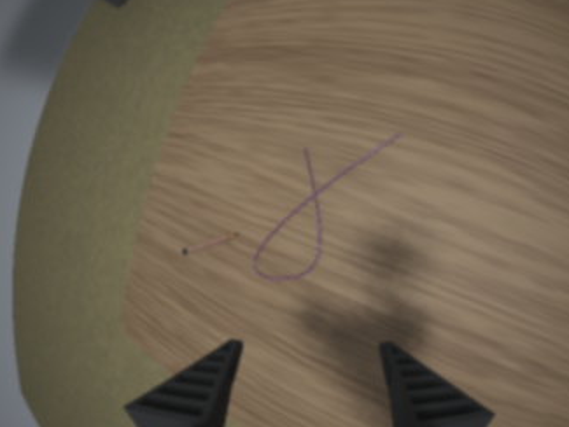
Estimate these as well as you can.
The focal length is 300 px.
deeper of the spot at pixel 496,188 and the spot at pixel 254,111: The spot at pixel 254,111.
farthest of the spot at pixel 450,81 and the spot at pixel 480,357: The spot at pixel 450,81.
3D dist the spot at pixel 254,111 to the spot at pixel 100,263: 200.1 cm.
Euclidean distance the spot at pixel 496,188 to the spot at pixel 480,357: 18.4 cm.
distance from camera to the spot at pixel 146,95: 184.2 cm.
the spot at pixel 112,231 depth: 182.4 cm.
